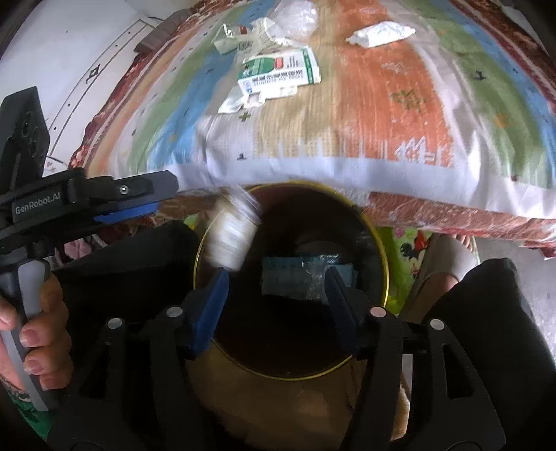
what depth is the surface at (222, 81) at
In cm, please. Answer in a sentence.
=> The surface at (222, 81) appears at a camera distance of 30.3 centimetres.
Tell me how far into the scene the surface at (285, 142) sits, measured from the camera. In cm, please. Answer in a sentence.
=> The surface at (285, 142) lies at roughly 22.1 centimetres from the camera.
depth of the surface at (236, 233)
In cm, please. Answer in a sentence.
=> The distance from the camera to the surface at (236, 233) is 31.7 centimetres.
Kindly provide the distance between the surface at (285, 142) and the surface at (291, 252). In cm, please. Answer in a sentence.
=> A straight line from the surface at (285, 142) to the surface at (291, 252) would be 30.9 centimetres long.
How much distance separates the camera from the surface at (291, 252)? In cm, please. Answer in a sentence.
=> The z-distance from the camera to the surface at (291, 252) is 48.5 centimetres.
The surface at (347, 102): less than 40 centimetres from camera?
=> Yes.
